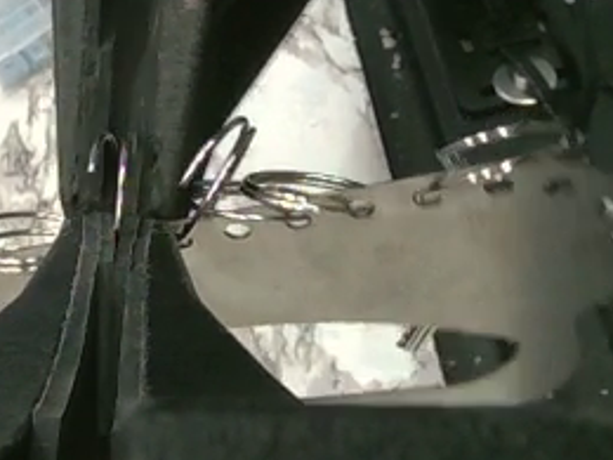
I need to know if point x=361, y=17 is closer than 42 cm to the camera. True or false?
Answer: False.
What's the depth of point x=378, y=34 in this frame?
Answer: Approximately 52.7 cm.
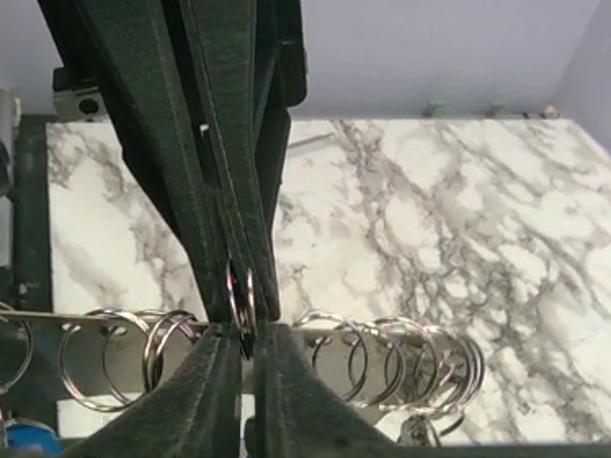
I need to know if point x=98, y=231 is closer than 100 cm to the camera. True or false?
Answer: True.
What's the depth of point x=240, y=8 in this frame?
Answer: Approximately 14.4 cm.
